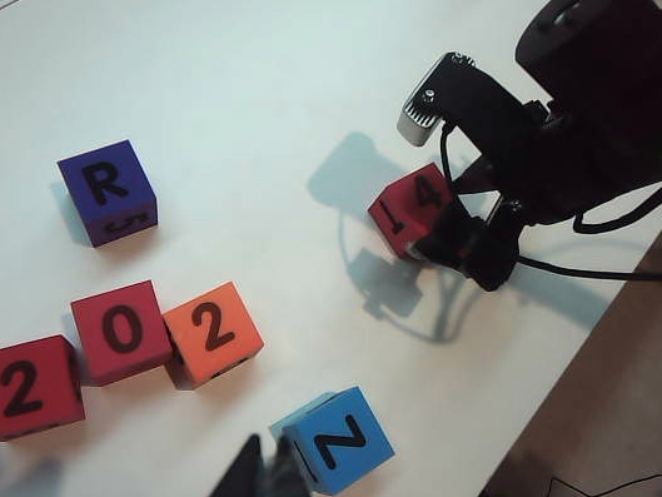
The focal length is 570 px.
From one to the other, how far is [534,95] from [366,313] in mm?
302

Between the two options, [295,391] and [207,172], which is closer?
[295,391]

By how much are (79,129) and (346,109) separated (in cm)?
22.9

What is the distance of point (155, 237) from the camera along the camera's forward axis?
440 mm

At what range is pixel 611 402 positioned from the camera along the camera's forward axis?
4.404ft

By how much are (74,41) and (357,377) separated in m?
0.364

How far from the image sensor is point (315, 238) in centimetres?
47.3

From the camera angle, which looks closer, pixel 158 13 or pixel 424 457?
pixel 424 457

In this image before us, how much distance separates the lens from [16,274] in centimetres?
40.5

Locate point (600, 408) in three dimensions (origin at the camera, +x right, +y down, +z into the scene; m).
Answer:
(0.616, 0.366, 1.330)

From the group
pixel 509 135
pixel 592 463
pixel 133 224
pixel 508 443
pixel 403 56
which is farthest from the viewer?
pixel 592 463

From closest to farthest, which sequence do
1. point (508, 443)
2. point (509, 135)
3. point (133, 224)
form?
1. point (509, 135)
2. point (133, 224)
3. point (508, 443)

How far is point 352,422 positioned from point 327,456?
2.7 cm

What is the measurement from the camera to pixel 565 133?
0.327 meters

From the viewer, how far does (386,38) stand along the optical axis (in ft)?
1.843

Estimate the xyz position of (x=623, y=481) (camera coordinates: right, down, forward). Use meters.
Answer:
(0.646, 0.513, 1.285)

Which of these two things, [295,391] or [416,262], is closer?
[295,391]

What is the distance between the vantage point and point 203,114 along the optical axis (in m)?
0.484

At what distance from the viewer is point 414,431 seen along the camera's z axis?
442 mm

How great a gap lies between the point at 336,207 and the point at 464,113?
16.2 cm

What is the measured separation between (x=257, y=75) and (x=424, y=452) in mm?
348

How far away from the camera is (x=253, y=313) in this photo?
0.440m

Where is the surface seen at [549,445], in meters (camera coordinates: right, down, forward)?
(0.479, 0.430, 1.272)
